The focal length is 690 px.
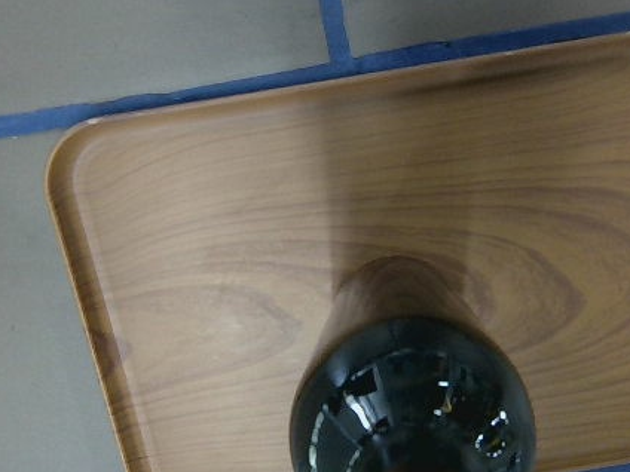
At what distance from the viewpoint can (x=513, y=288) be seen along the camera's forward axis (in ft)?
1.14

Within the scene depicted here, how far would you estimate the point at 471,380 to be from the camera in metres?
0.18

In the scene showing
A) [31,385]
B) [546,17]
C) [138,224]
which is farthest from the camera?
[31,385]

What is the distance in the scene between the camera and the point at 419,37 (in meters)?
0.32

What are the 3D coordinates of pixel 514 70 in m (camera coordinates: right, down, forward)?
(0.095, -0.079, 0.324)

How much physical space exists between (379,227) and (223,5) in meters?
0.13

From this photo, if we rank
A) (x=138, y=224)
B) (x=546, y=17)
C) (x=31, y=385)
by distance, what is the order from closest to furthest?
(x=546, y=17), (x=138, y=224), (x=31, y=385)

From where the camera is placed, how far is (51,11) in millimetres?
326

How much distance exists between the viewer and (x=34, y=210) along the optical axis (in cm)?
34.6

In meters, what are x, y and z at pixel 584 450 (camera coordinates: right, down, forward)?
(0.150, 0.120, 0.368)

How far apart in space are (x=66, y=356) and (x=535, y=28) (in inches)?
11.21

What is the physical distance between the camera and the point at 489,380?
18.6 cm

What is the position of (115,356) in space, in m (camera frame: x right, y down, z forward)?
(-0.102, 0.062, 0.360)

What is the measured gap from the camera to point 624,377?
0.36 m

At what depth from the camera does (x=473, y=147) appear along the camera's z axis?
13.08 inches

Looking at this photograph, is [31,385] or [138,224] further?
[31,385]

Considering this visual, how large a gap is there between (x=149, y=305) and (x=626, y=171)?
248mm

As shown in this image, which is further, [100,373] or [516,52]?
[100,373]

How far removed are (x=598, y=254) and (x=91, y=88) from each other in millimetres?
260

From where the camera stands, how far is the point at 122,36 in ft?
1.07

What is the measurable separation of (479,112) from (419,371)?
0.18 m

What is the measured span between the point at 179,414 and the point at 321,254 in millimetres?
116

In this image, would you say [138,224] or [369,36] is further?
[138,224]
